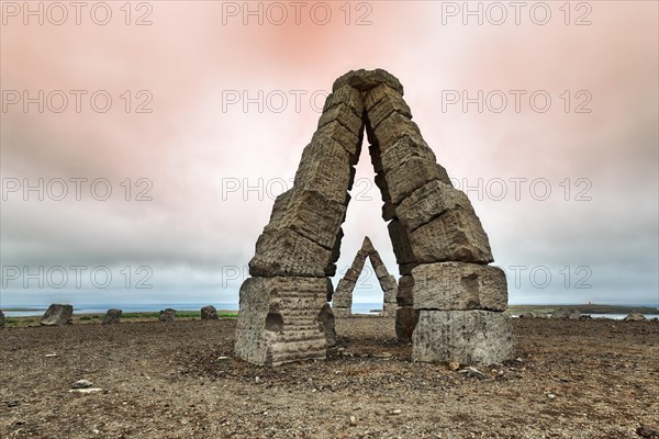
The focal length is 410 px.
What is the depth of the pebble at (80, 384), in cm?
519.1
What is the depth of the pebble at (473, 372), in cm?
553.9
